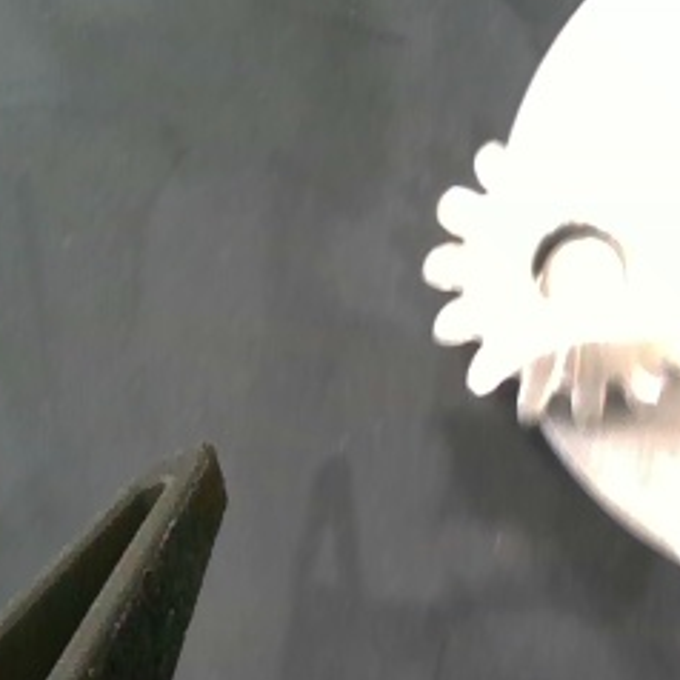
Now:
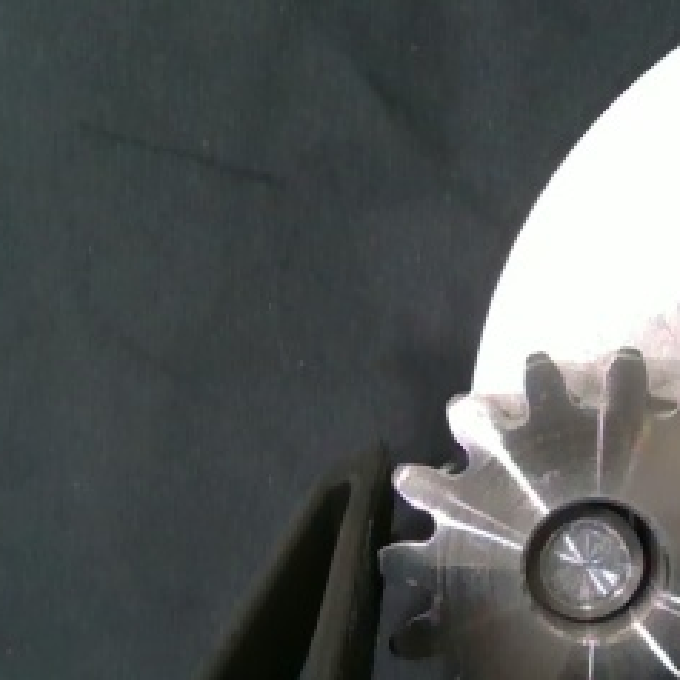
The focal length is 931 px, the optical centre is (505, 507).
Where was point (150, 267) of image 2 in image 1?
[265, 108]
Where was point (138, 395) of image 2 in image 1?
[254, 205]
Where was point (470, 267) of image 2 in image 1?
[504, 107]
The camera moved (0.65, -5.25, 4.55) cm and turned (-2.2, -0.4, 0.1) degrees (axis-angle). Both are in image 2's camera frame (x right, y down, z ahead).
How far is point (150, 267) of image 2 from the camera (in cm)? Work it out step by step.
Match in image 1: (265, 108)
Lens distortion: small
With the camera's turn undone = (265, 108) rotated by (2.2, 0.4, -0.1) degrees = (267, 66)
Parallax in y = 66 - 267 = -201 px
Pixels from centre = 66 - 507 = -441 px
Depth = (focal length * move down - pixels from centre * move ahead) / parallax = (931 * (-5.25) - (-441) * 4.55) / (-201) = (-4887.75 - (-2006.55)) / (-201) = -2881.2 / (-201) = 14.3 cm
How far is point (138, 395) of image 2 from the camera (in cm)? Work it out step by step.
Match in image 1: (254, 205)
Lens distortion: small
With the camera's turn undone = (254, 205) rotated by (2.2, 0.4, -0.1) degrees = (257, 166)
Parallax in y = 166 - 395 = -229 px
Pixels from centre = 166 - 507 = -341 px
Depth = (focal length * move down - pixels from centre * move ahead) / parallax = (931 * (-5.25) - (-341) * 4.55) / (-229) = (-4887.75 - (-1551.55)) / (-229) = -3336.2 / (-229) = 14.6 cm
